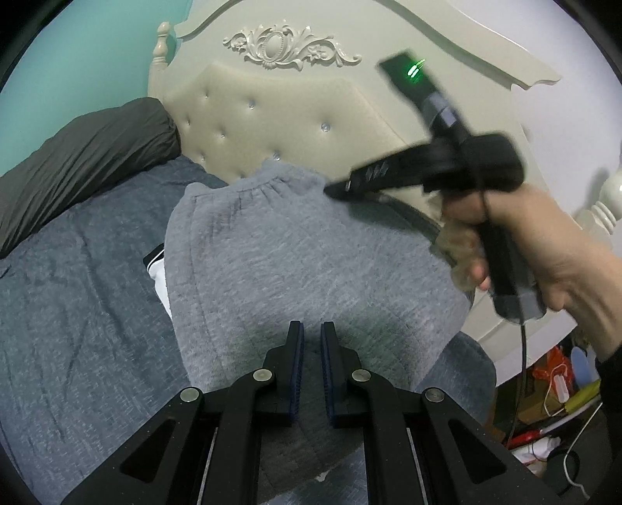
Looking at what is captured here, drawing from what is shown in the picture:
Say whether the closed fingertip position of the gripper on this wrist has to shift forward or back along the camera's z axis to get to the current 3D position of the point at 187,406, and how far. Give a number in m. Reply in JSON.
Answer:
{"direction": "back", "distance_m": 0.074}

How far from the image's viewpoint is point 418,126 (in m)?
0.30

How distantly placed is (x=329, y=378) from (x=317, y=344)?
0.04 metres

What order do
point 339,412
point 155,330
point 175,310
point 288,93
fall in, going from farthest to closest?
1. point 288,93
2. point 155,330
3. point 175,310
4. point 339,412

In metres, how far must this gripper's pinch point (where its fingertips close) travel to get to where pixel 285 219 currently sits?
0.10

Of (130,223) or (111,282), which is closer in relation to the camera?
(111,282)

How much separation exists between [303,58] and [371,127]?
0.20 m

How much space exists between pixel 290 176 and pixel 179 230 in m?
0.13

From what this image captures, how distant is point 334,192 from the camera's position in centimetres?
21.8

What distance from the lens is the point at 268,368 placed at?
0.261 feet

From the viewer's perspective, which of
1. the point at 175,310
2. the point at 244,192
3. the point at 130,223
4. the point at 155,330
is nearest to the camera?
the point at 175,310

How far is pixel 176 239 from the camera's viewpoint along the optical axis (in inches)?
6.09

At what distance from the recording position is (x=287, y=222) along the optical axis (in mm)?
191

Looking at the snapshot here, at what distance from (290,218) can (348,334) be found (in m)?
0.11

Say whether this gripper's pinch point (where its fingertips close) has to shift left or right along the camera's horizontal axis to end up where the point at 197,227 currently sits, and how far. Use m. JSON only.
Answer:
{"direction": "left", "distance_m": 0.087}

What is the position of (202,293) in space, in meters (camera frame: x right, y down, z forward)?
(-0.067, 0.019, 0.133)

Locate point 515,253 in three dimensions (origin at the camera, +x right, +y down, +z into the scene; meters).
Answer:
(0.140, -0.007, 0.119)

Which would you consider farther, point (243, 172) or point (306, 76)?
point (243, 172)

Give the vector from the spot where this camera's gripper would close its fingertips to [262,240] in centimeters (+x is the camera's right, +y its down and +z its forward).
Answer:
(-3.7, -5.1, 4.4)

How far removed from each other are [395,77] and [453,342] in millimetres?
441

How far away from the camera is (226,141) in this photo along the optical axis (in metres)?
0.53

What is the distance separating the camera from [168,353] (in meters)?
0.30

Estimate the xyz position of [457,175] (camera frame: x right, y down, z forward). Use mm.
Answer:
(92, -55, 122)

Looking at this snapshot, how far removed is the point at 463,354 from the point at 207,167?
2.631 feet

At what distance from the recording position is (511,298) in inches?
5.00

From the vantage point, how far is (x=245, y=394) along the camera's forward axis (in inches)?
2.56

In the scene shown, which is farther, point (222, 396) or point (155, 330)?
point (155, 330)
